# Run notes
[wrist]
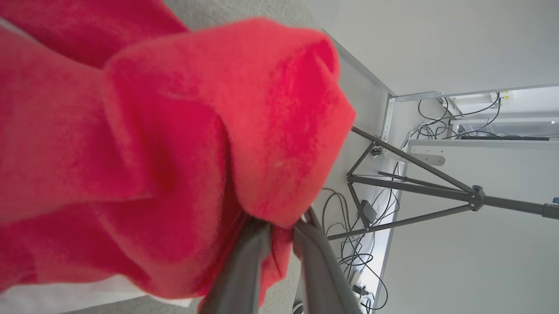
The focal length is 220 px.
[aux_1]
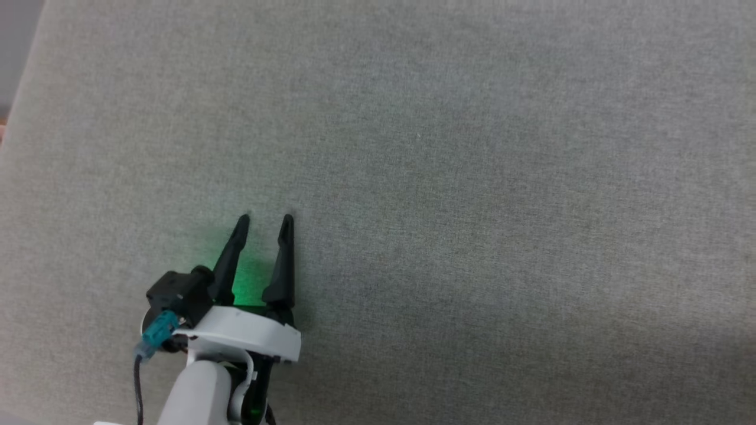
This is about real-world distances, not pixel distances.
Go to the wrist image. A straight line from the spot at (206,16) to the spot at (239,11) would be 34 mm long.
